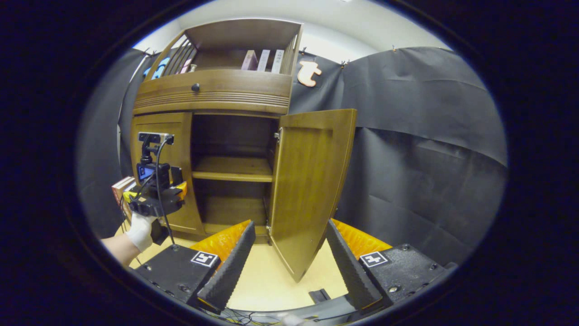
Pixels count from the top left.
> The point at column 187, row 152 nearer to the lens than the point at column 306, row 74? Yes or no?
Yes
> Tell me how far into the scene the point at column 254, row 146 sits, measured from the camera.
78.7 cm from the camera.
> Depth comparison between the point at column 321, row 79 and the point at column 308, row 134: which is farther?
The point at column 321, row 79, by depth.
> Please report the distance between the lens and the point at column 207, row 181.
About 76.1 cm from the camera.
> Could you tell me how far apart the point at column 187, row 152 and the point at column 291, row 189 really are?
I get 33.5 cm.
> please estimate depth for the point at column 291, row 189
Looks like 33.7 cm.
